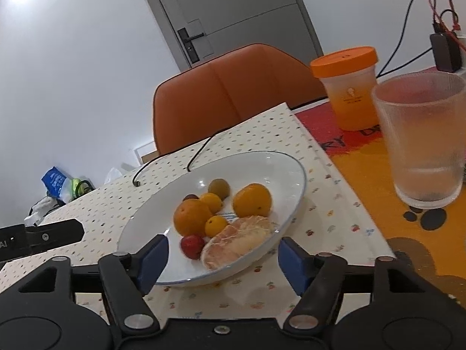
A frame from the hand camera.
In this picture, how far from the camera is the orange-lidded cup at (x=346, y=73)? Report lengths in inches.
approximately 12.9 in
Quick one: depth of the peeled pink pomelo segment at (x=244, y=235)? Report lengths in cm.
approximately 24.0 cm
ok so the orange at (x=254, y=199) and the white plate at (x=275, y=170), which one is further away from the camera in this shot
the white plate
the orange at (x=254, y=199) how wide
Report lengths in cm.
approximately 3.7 cm
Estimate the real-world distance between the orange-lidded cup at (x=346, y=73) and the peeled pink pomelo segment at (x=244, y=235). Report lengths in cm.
approximately 24.9 cm
